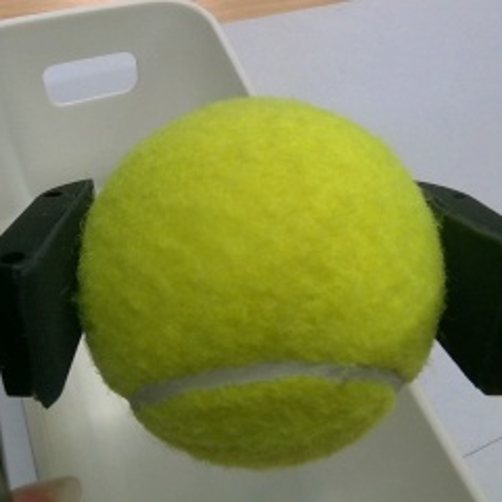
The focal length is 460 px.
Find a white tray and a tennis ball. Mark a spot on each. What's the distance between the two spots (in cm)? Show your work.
White tray: pixel (42, 143), depth ≈ 21.5 cm
Tennis ball: pixel (260, 270), depth ≈ 5.2 cm
Difference in the image plane ≈ 10.4 cm
Depth difference = 21.5 - 5.2 = 16.3 cm
Straight-line distance = √(difference in the image plane² + depth difference²) = √(10.4² + 16.3²) = 19.3 cm
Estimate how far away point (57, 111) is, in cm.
20.6
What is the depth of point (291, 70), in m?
0.31
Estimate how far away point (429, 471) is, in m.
0.12
